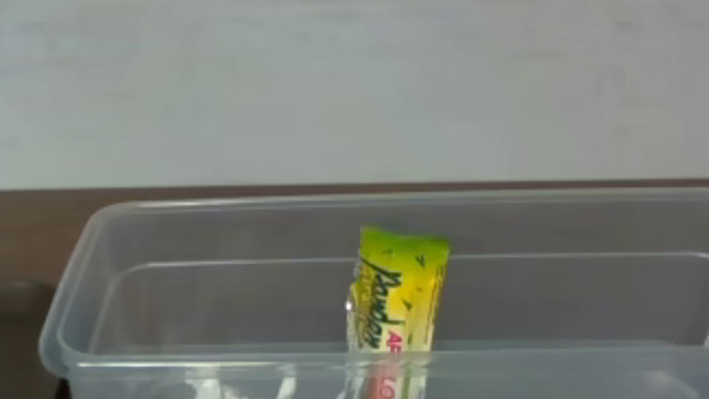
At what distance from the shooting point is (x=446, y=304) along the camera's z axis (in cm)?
37.9

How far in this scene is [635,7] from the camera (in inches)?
23.61

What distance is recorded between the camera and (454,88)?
0.607m

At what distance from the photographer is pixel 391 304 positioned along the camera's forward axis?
1.084 feet

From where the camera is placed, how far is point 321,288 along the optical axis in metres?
0.365

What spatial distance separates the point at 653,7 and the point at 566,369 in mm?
434

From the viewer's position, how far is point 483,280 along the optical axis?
37.6cm

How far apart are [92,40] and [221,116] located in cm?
12.0

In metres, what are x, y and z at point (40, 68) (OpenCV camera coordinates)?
(-0.256, -0.109, 0.554)

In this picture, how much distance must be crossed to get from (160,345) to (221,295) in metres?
0.044

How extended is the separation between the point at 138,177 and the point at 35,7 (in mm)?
160

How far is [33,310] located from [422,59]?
356mm

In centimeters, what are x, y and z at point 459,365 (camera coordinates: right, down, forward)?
(3.3, 5.5, 24.0)

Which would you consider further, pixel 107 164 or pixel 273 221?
pixel 107 164

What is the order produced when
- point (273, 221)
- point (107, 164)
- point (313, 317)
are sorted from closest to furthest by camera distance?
point (273, 221), point (313, 317), point (107, 164)

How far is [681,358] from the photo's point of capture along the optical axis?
0.248 meters

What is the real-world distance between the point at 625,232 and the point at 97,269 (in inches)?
9.95

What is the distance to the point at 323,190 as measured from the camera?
2.013 ft

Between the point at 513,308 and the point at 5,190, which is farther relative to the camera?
the point at 5,190

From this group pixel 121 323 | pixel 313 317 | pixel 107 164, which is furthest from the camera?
pixel 107 164

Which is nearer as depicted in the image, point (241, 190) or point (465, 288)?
point (465, 288)

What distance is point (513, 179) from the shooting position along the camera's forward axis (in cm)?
64.6

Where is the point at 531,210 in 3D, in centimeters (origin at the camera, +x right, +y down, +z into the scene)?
(8.2, 0.6, 36.2)
